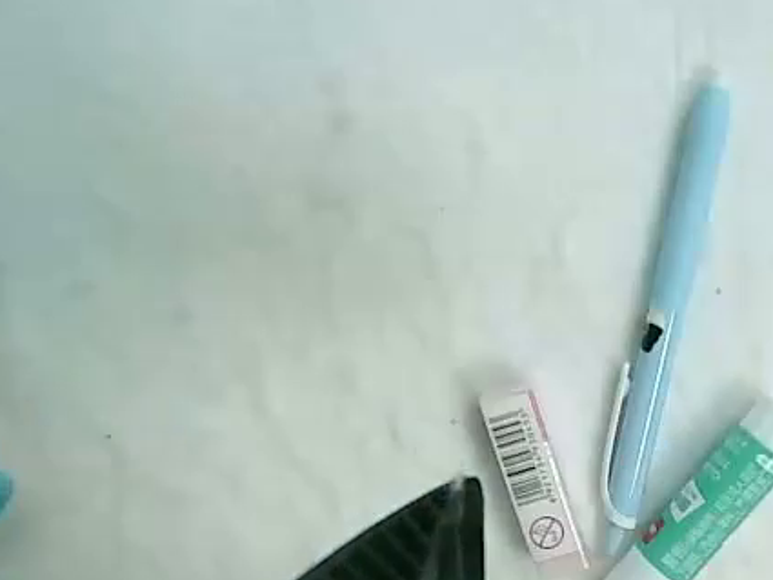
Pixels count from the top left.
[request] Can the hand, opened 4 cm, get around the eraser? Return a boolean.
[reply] True
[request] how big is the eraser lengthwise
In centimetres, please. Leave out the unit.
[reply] 5.6
